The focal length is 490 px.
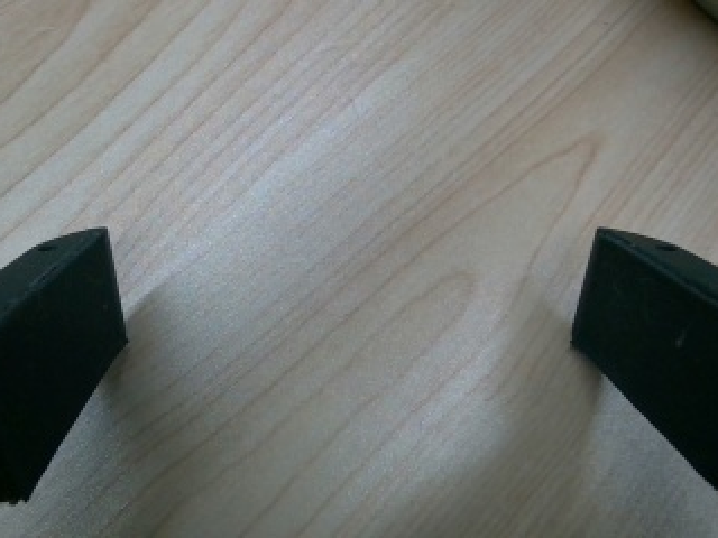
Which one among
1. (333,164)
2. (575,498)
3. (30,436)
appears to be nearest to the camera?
(30,436)

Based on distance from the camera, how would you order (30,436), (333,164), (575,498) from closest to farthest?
1. (30,436)
2. (575,498)
3. (333,164)

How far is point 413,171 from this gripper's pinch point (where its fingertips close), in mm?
25

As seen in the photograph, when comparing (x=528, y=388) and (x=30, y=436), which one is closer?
(x=30, y=436)

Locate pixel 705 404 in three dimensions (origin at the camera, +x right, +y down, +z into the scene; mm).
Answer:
(46, 18, 68)

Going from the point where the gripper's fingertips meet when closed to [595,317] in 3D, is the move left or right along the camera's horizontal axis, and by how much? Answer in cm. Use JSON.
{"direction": "right", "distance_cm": 4.5}

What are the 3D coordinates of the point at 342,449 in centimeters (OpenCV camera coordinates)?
(-0.3, 3.3, 9.0)

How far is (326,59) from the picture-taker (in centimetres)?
12.4

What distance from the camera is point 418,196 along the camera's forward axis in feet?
0.365

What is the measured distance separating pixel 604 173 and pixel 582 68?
3.2 centimetres

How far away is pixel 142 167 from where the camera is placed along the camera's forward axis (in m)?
0.108

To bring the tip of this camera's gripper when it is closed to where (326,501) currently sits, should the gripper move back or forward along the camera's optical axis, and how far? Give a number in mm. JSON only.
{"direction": "back", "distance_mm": 21}

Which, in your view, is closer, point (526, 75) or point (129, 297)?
point (129, 297)

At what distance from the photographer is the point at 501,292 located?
10.4 cm

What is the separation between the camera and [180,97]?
116mm

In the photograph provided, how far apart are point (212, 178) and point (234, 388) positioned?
0.157ft

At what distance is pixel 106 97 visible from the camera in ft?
0.375

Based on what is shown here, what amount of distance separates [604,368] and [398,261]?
1.69 inches

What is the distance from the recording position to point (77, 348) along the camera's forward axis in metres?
0.070

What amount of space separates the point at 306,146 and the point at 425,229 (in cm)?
3.4

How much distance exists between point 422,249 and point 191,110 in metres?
0.065

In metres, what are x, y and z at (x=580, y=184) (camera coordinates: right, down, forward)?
(0.050, -0.019, 0.116)

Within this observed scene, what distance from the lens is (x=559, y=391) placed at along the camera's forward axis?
0.321ft

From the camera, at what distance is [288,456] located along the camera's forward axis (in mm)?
89

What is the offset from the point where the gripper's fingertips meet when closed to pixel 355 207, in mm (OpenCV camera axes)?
(3, -9, 1)

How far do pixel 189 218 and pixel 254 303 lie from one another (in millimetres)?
25
